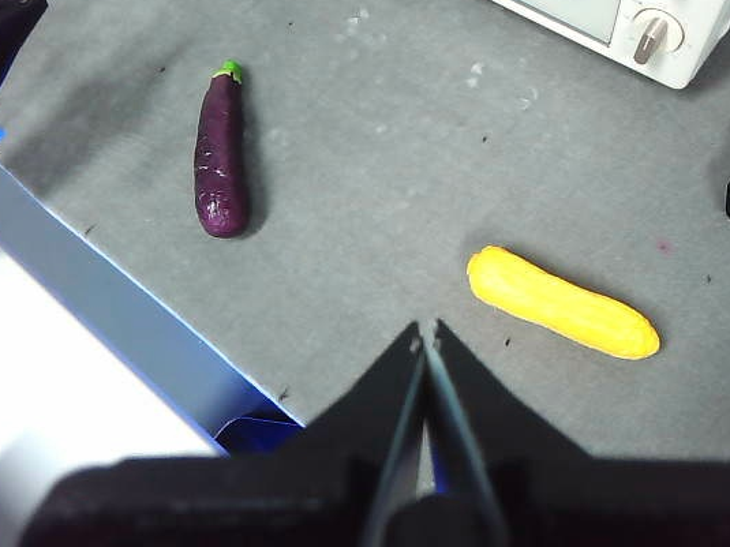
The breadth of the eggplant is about 3.4 centimetres.
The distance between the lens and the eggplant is 46.6 centimetres.
